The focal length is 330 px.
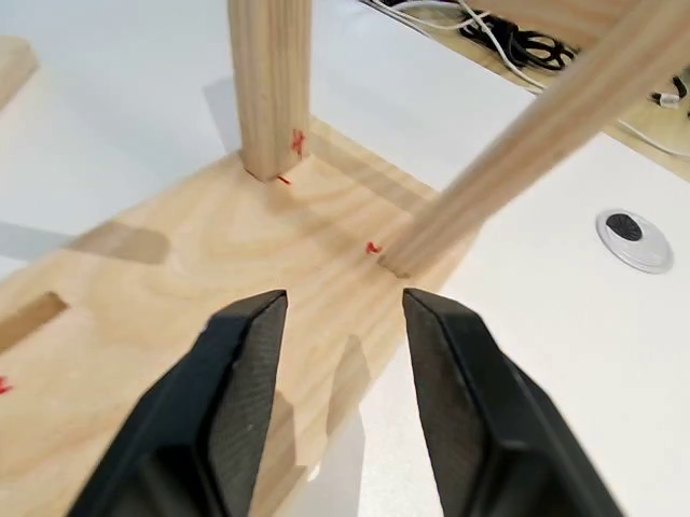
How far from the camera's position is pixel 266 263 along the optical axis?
16.9cm

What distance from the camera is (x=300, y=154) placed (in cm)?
20.2

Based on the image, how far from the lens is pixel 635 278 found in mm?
213

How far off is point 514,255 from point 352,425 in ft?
0.479

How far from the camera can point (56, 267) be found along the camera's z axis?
150 millimetres

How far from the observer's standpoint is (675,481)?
148 mm

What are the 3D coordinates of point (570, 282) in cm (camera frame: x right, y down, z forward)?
(14.0, 0.3, 20.3)

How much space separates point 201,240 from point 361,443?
123 millimetres

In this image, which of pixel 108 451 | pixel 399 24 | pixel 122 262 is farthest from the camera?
pixel 399 24

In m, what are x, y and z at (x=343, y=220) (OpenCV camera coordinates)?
(-0.001, -0.034, 0.193)

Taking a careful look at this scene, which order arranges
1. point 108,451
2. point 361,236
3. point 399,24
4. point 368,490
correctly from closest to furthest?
point 108,451 → point 368,490 → point 361,236 → point 399,24

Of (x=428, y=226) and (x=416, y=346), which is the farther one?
(x=428, y=226)

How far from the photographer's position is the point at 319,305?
0.164 m

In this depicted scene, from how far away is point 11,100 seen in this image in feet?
0.689

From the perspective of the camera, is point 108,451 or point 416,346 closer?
point 108,451

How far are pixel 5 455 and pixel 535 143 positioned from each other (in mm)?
210

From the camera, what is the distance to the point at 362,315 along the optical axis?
165mm

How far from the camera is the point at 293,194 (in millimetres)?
196

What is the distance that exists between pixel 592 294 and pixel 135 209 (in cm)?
26.6

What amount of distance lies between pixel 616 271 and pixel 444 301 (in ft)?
0.647

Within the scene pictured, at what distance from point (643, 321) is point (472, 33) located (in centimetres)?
38.2

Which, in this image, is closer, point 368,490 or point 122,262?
point 368,490

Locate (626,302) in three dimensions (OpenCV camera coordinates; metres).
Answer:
(0.174, 0.015, 0.201)
